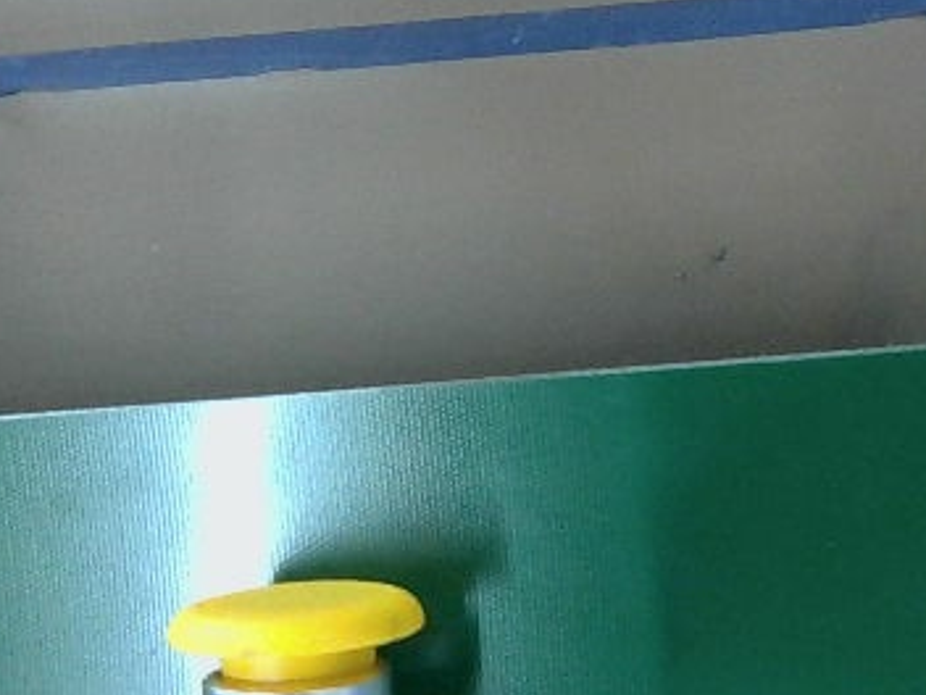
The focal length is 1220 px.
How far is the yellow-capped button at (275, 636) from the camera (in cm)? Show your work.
Actual span ≈ 4.0 cm
Edge pixels: (172, 643), (419, 627)
Span in pixels = √((419 − 172)² + (643 − 627)²) = 248 px
Depth = focal length × actual span / span in pixels = 1220 × 4.0 / 248 = 19.7 cm
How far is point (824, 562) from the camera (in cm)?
20.8
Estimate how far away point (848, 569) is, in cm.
20.7
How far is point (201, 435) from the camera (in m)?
0.220
